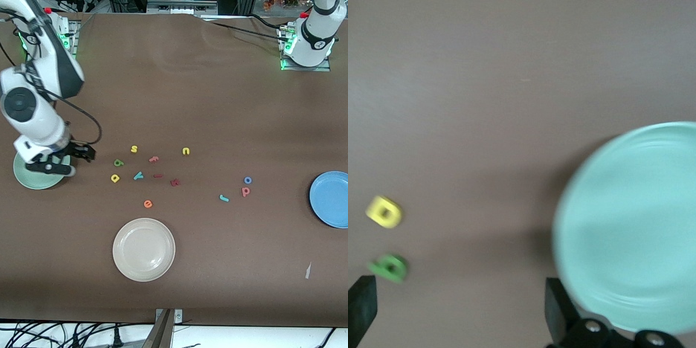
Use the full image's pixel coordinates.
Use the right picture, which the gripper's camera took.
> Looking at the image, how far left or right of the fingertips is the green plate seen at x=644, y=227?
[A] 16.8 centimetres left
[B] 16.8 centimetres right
[B] 16.8 centimetres right
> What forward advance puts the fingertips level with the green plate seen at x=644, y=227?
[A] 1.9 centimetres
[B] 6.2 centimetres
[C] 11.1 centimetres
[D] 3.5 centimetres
[C] 11.1 centimetres
